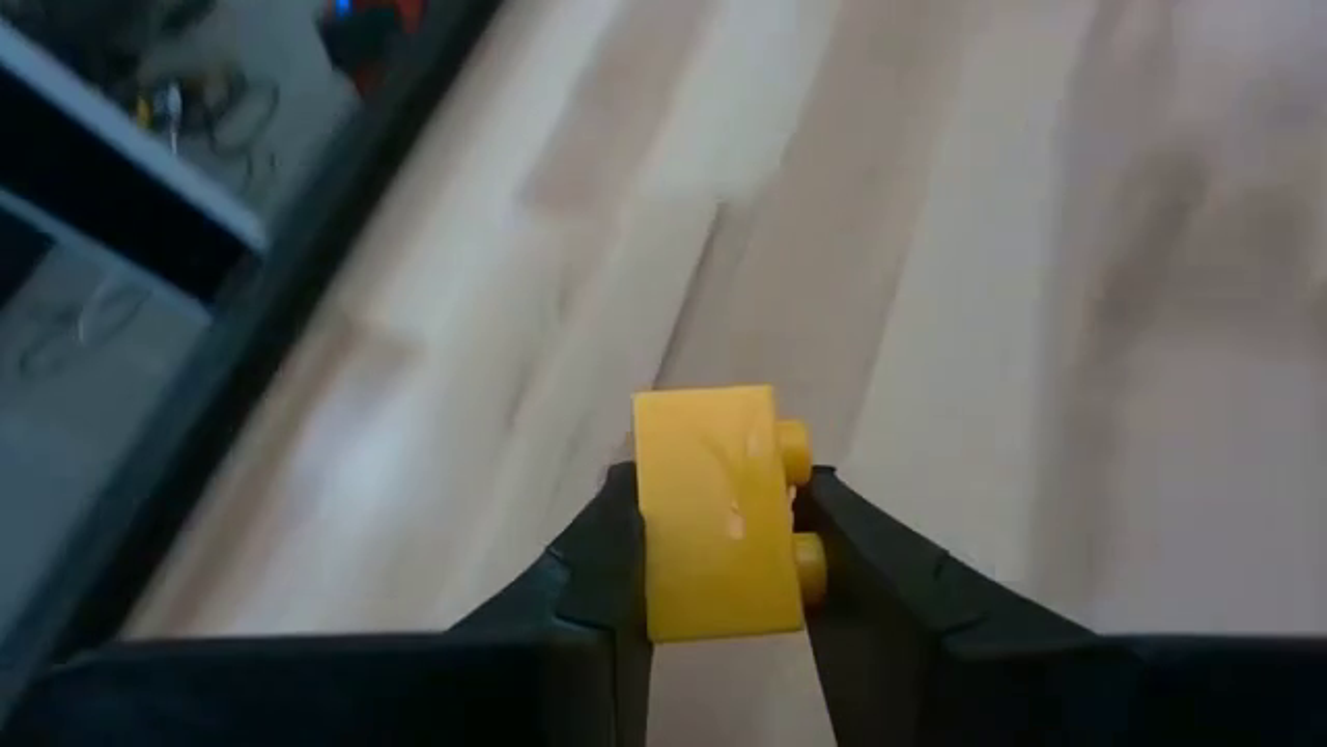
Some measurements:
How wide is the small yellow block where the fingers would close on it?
Roughly 20mm.

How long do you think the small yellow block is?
Roughly 33mm.

